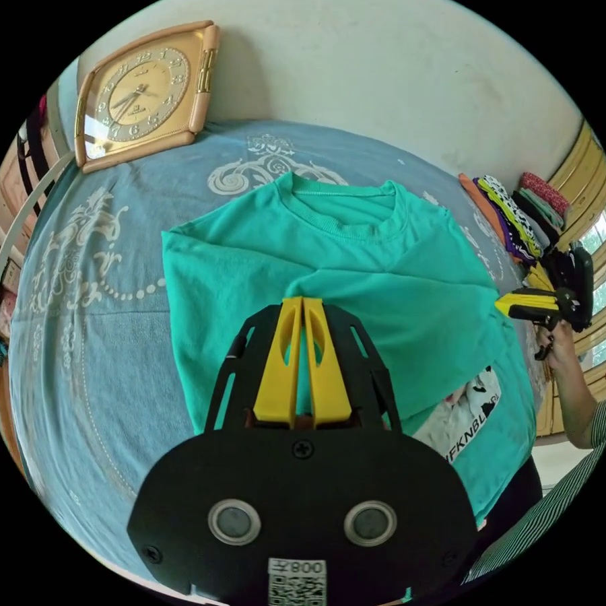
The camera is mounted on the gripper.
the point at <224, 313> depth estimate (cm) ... 25.3
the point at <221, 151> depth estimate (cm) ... 41.9
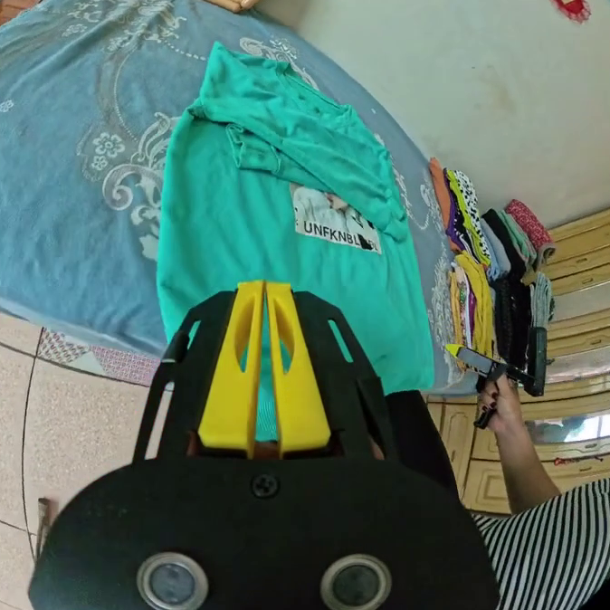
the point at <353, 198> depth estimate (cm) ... 69.8
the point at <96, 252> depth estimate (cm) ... 27.6
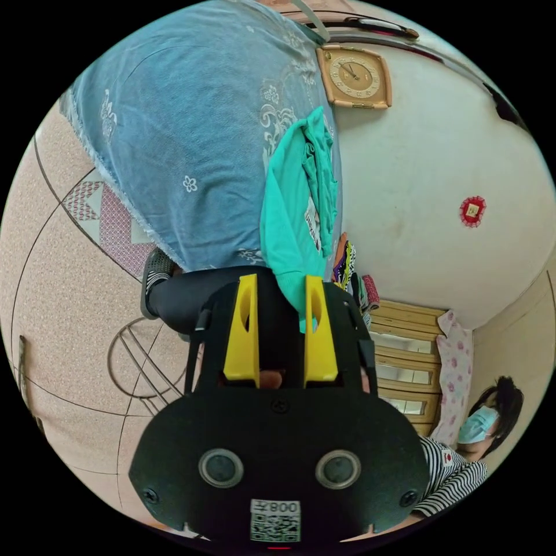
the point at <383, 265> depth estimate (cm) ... 220.0
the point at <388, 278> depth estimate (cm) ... 238.4
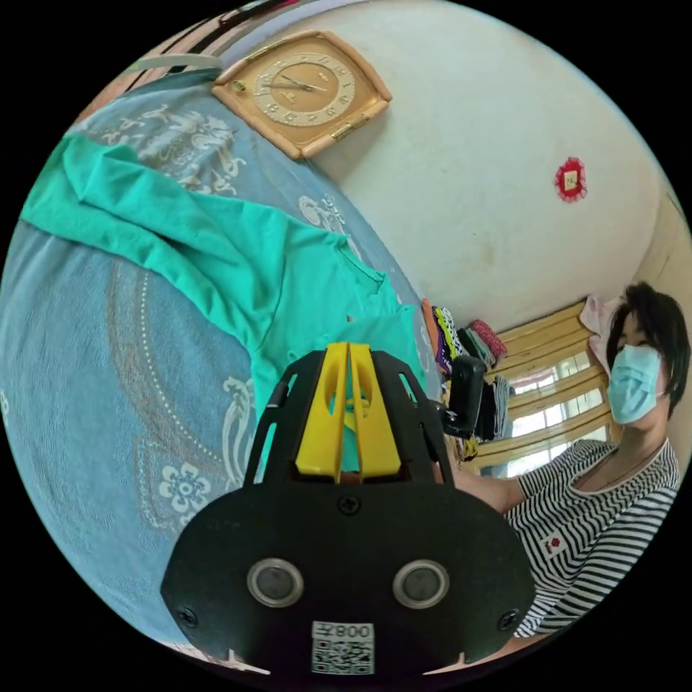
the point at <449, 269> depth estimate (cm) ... 146.5
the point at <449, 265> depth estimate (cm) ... 143.1
